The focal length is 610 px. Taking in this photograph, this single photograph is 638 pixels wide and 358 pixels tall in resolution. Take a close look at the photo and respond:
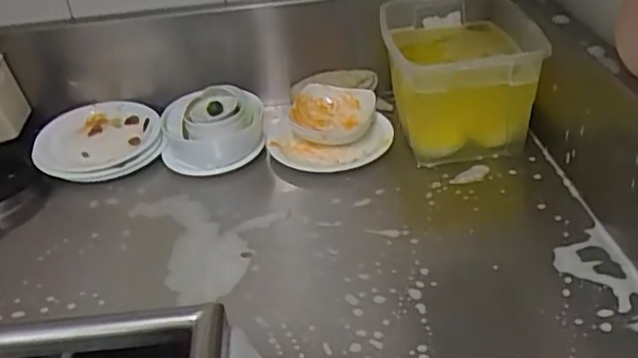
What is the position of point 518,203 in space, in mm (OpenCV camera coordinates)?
(309, 38, 942)

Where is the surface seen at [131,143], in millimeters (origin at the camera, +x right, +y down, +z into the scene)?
(-373, -70, 1212)

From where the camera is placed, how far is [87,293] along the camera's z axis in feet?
2.867

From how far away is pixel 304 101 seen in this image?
122.0cm

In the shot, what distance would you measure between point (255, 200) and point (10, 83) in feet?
1.921

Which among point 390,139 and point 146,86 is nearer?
point 390,139

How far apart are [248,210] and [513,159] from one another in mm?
457

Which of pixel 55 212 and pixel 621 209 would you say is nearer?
pixel 621 209

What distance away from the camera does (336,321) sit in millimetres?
782

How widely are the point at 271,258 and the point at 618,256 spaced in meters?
0.486

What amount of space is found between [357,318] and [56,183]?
668 mm

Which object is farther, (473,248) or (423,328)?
(473,248)

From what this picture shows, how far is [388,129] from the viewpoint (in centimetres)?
117.2

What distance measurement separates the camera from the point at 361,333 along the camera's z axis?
0.763m

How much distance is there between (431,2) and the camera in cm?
116.5

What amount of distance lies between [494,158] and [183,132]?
548 millimetres

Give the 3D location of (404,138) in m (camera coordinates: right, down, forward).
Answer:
(0.163, -0.078, 1.167)

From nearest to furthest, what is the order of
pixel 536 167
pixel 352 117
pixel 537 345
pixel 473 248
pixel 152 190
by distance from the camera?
1. pixel 537 345
2. pixel 473 248
3. pixel 536 167
4. pixel 152 190
5. pixel 352 117

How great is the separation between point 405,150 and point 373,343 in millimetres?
464

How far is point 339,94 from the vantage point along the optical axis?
4.078ft

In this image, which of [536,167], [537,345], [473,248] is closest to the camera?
[537,345]

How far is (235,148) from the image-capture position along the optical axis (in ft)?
3.691

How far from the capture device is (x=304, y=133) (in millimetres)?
1152
